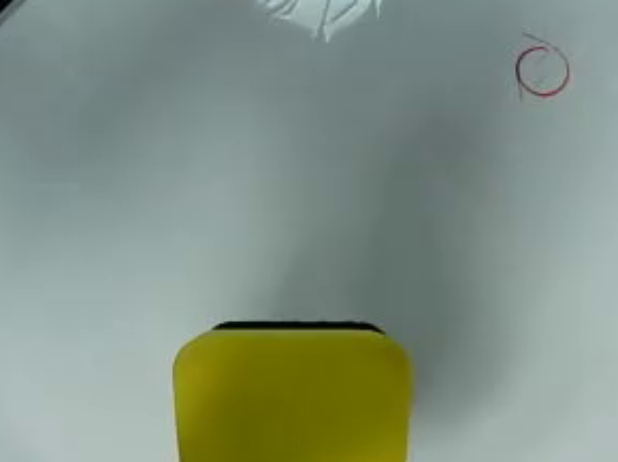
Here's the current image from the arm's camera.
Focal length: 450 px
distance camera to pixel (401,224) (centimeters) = 18.8
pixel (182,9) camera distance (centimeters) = 23.0
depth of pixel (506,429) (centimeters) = 16.2
